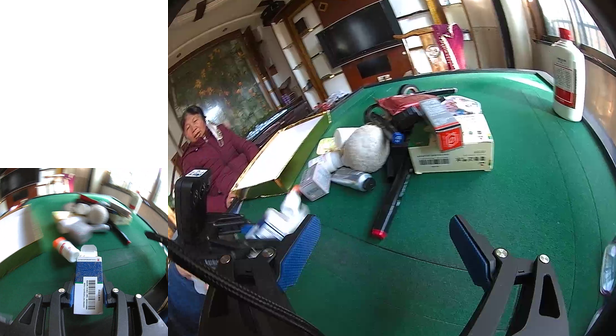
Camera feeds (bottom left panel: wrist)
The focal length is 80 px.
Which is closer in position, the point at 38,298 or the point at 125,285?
the point at 38,298

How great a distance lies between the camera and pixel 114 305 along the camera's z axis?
63 millimetres

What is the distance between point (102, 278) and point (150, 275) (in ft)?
0.623

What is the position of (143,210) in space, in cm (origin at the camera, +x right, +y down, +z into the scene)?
(94.8, -70.3, 88.8)

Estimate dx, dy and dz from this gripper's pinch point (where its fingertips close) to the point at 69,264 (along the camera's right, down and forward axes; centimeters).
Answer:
(-3.6, -1.6, 3.1)

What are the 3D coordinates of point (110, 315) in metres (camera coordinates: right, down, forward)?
(0.046, 0.113, 0.103)

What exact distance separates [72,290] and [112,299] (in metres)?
0.045

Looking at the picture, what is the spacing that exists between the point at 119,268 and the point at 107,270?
32 millimetres

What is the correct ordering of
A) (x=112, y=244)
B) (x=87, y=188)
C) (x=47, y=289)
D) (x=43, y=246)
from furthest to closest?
(x=87, y=188)
(x=112, y=244)
(x=43, y=246)
(x=47, y=289)

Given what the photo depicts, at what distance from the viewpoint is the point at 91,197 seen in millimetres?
506

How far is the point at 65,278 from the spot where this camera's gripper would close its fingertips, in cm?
4.3

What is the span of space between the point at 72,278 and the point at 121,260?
0.446ft

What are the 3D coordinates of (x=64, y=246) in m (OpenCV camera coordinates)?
(-0.032, -0.009, 0.134)

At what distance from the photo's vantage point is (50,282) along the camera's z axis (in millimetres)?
130

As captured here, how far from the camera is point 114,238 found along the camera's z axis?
227mm

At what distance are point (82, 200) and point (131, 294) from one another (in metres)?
0.337

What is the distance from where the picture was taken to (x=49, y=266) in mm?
150

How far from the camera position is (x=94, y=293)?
80mm

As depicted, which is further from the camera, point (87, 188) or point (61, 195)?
point (87, 188)

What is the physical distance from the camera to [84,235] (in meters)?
0.173

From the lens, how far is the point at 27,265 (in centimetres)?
14.2

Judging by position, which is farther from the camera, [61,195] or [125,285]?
[61,195]

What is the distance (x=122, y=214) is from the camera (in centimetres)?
23.6

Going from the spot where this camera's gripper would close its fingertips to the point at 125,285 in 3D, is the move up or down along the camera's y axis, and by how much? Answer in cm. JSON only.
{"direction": "down", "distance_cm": 3.1}

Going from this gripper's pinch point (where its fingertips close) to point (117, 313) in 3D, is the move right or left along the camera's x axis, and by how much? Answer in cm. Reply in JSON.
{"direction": "right", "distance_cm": 2.1}

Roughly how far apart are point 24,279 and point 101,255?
18.3cm

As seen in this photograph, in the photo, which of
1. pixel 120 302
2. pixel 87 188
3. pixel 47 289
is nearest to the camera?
pixel 120 302
